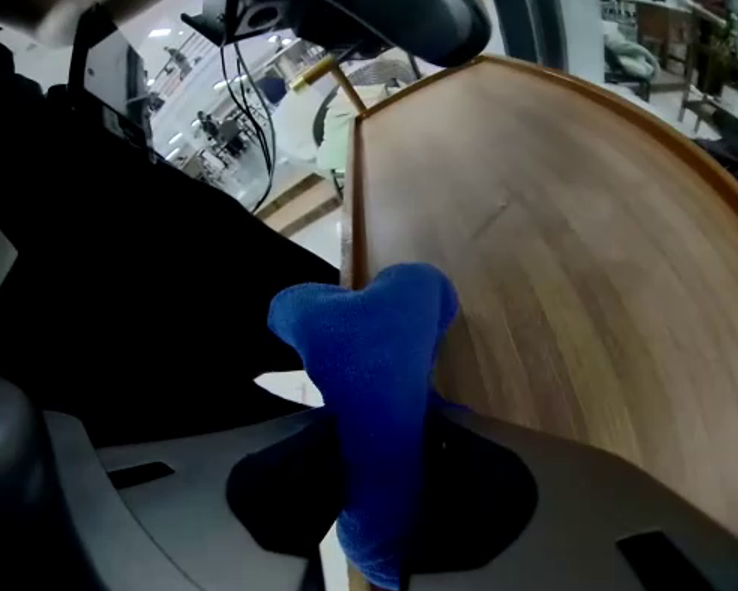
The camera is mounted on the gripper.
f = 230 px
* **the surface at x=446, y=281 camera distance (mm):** 111
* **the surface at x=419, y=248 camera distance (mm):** 163
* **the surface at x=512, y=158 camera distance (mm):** 152
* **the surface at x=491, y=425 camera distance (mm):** 66
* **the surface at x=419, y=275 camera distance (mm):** 104
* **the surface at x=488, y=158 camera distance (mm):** 166
